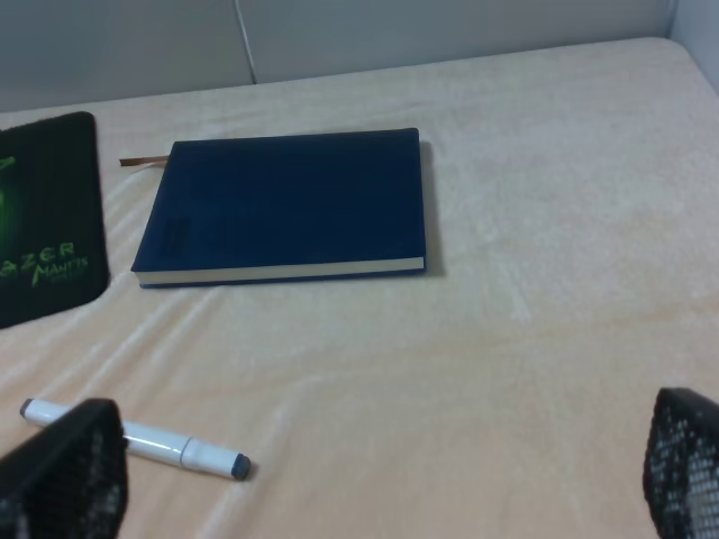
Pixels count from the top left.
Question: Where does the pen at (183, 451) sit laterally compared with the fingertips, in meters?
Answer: For the pen at (183, 451): 0.097 m left.

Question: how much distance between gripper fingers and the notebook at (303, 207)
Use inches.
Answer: Something like 16.2 in.

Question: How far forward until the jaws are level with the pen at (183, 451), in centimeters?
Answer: The pen at (183, 451) is 22.4 cm ahead.

